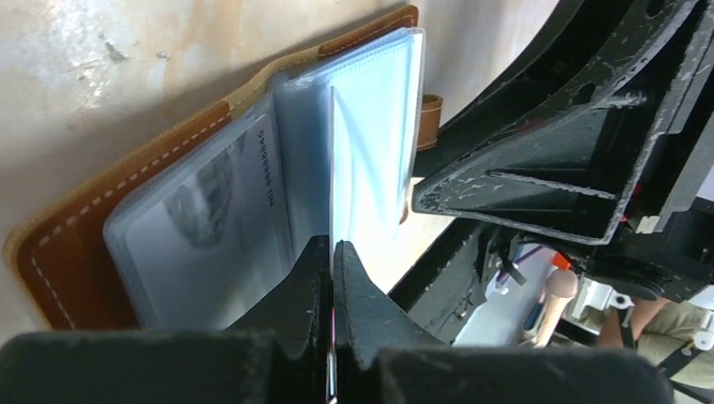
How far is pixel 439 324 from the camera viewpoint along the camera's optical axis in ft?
1.214

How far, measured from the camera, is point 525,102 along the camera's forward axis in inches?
8.07

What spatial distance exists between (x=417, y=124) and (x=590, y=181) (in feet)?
0.240

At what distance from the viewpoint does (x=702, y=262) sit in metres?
0.353

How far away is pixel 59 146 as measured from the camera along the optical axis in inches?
3.65

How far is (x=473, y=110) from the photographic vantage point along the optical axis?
20.9 centimetres

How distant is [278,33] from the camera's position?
0.131 metres

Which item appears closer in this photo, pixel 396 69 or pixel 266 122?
pixel 266 122

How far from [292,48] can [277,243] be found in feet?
0.201

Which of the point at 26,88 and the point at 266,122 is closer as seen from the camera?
the point at 26,88

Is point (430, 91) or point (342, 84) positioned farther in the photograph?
point (430, 91)

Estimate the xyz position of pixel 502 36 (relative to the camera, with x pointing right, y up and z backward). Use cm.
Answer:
(8.4, 9.7, -27.3)

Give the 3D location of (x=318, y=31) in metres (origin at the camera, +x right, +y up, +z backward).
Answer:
(-0.012, 0.054, -0.145)

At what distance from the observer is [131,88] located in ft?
0.332

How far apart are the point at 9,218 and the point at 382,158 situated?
0.119 metres

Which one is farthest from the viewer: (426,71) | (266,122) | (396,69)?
(426,71)

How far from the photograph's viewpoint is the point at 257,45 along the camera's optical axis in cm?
12.7

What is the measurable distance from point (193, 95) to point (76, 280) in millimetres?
52

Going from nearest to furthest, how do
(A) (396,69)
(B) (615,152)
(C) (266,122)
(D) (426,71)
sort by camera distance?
1. (C) (266,122)
2. (A) (396,69)
3. (B) (615,152)
4. (D) (426,71)

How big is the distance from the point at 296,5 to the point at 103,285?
0.302 ft

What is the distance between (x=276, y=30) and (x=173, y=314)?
83mm

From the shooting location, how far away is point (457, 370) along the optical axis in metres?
0.032

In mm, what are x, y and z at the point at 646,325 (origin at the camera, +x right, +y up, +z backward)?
(890, -379, -1475)
